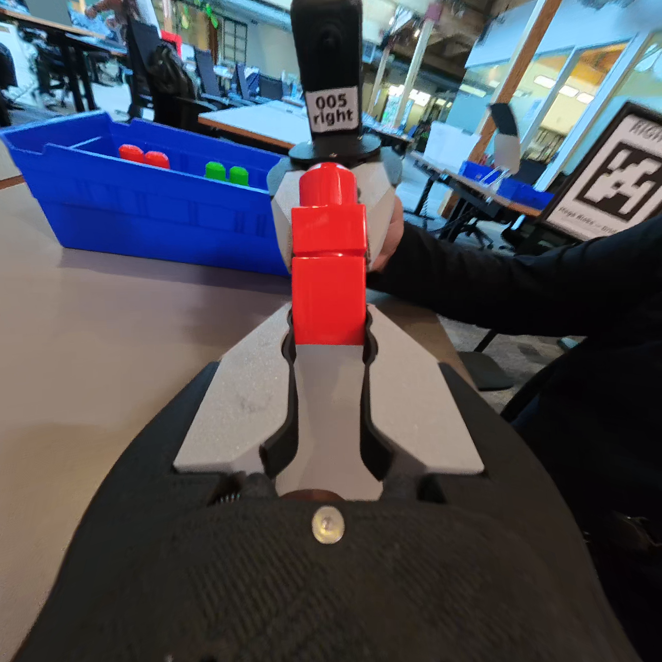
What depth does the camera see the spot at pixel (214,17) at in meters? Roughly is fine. 4.97 m
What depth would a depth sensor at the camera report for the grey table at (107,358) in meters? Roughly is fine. 0.21 m
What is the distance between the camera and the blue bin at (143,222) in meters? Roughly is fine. 0.28 m
